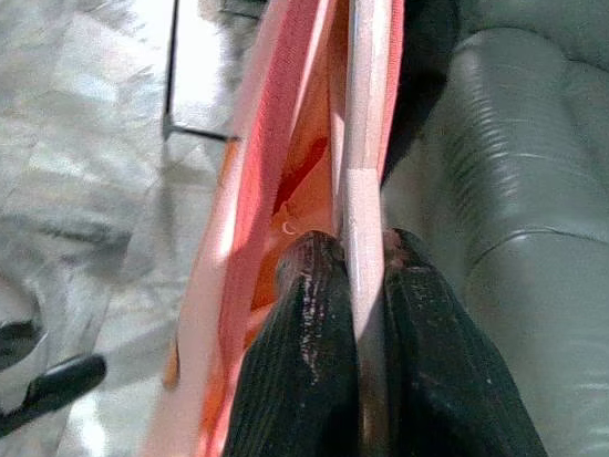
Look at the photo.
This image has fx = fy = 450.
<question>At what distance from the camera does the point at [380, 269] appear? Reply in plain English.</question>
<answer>Seen from the camera, the point at [380, 269] lies at a depth of 2.9 inches.</answer>
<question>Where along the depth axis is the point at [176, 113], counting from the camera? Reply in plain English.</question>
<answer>Relative to the camera, the point at [176, 113] sits at a depth of 45.4 inches.</answer>
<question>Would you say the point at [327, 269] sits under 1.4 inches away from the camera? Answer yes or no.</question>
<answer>no</answer>
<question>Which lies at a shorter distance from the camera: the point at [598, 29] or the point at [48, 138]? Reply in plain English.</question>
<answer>In the comparison between the point at [598, 29] and the point at [48, 138], the closer to the camera is the point at [598, 29].</answer>
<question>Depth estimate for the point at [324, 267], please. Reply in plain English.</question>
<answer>The point at [324, 267] lies at roughly 3.0 inches from the camera.</answer>
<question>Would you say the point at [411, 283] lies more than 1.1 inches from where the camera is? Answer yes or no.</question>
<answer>yes</answer>
